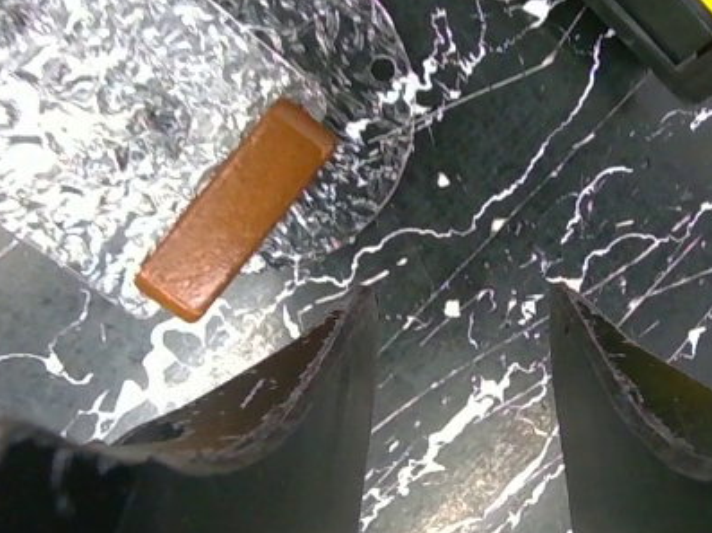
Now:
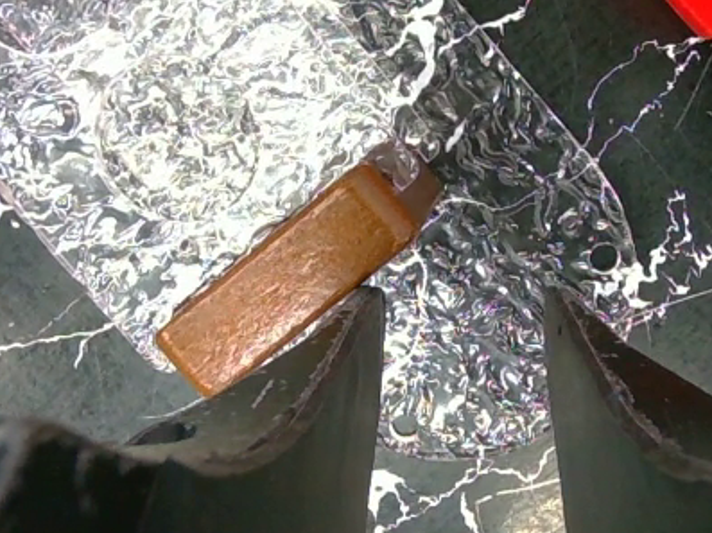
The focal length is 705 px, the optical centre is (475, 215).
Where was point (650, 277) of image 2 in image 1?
[425, 85]
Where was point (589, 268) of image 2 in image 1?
[371, 79]
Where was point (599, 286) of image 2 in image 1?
[383, 95]
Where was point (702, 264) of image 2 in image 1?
[468, 71]
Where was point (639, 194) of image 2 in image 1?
[406, 13]
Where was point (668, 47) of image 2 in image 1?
out of view
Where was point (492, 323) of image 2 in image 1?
hidden
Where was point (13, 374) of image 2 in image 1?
out of view
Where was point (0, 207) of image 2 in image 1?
out of view
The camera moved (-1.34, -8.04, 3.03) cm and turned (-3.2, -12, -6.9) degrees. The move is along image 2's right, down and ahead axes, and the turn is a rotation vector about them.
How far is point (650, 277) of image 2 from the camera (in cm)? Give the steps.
Same point in image 1: (425, 85)
Lens distortion: small
Corrected for the turn = (425, 85) rotated by (3.2, 12, 6.9) degrees = (592, 46)
Parallax in y = 46 - 277 = -231 px
Pixels from centre = 46 - 215 = -169 px
Depth = (focal length * move down - pixels from centre * move ahead) / parallax = (705 * (-8.04) - (-169) * 3.03) / (-231) = (-5668.2 - (-512.07)) / (-231) = -5156.13 / (-231) = 22.3 cm
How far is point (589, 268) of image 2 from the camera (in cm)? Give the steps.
Same point in image 1: (371, 79)
Lens distortion: small
Corrected for the turn = (371, 79) rotated by (3.2, 12, 6.9) degrees = (538, 36)
Parallax in y = 36 - 268 = -232 px
Pixels from centre = 36 - 215 = -179 px
Depth = (focal length * move down - pixels from centre * move ahead) / parallax = (705 * (-8.04) - (-179) * 3.03) / (-232) = (-5668.2 - (-542.37)) / (-232) = -5125.83 / (-232) = 22.1 cm
